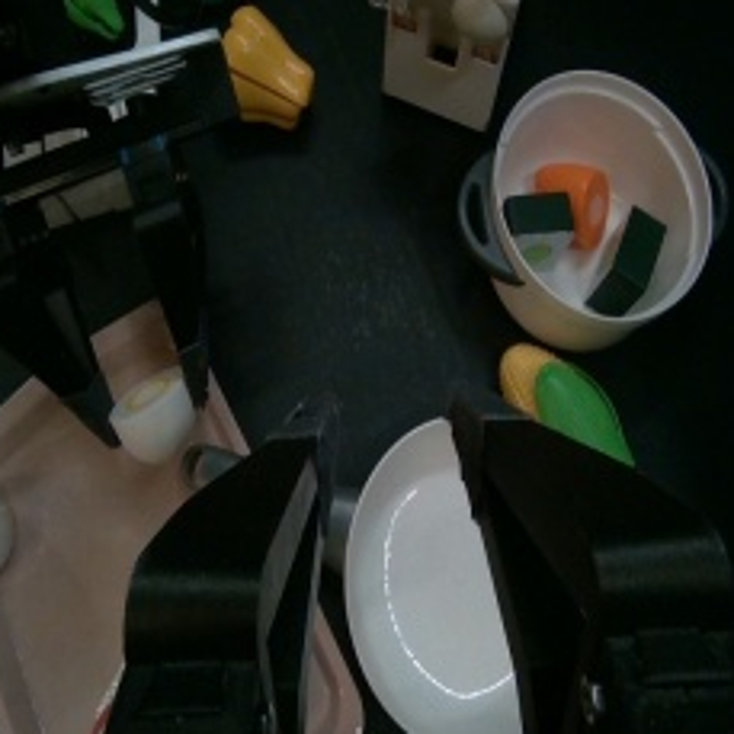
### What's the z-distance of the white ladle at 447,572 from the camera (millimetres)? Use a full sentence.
The white ladle at 447,572 sits 285 mm from the camera.

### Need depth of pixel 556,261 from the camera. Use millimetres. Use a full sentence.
The z-distance from the camera to pixel 556,261 is 313 mm.

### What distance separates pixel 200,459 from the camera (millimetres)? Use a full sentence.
Looking through the camera, pixel 200,459 is about 271 mm away.

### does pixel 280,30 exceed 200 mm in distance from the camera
yes

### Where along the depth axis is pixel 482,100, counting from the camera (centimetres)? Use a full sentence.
The distance from the camera to pixel 482,100 is 34 cm.

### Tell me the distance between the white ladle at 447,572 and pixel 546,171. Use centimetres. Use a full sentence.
Going straight from the white ladle at 447,572 to pixel 546,171 covers 20 cm.

